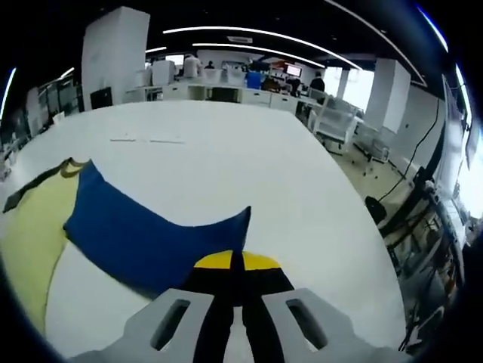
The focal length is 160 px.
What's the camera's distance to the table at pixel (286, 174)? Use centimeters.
33.7 centimeters.
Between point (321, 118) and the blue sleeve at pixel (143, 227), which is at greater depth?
Point (321, 118).
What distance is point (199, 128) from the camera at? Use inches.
19.2 inches.
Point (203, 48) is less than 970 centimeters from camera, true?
Yes.
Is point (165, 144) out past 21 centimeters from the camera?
Yes.
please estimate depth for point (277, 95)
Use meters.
1.925 meters.
